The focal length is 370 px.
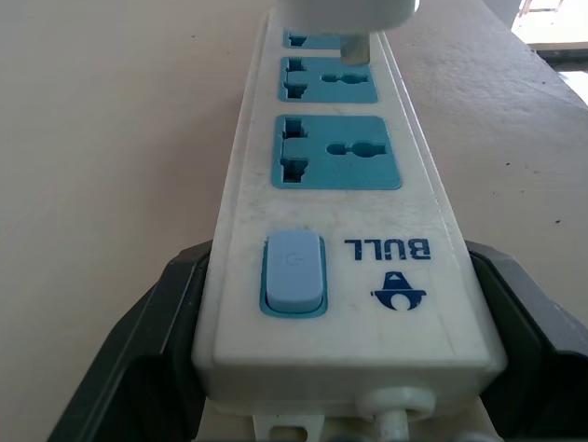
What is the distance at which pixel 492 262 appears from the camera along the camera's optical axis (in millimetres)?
76

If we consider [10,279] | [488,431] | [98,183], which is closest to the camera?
[488,431]

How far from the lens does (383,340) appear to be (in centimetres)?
6.3

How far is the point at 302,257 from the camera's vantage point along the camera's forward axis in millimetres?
72

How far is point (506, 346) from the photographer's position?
0.215 feet

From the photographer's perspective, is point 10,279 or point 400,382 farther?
point 10,279

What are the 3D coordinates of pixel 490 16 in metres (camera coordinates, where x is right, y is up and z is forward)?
(0.132, 0.137, 0.243)

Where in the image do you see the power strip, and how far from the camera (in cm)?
(337,240), 7.8 cm

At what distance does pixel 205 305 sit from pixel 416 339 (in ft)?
0.127

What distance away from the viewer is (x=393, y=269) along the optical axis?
0.073 m

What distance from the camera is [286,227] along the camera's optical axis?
8.0 centimetres

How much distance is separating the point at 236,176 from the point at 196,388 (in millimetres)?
49

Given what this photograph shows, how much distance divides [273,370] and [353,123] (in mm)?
73

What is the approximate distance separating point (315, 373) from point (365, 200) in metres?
0.041

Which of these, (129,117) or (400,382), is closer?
(400,382)

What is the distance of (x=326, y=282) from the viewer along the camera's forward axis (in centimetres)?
7.1

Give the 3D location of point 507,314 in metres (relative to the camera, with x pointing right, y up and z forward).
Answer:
(0.039, -0.017, 0.066)

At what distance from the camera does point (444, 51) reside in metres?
0.211
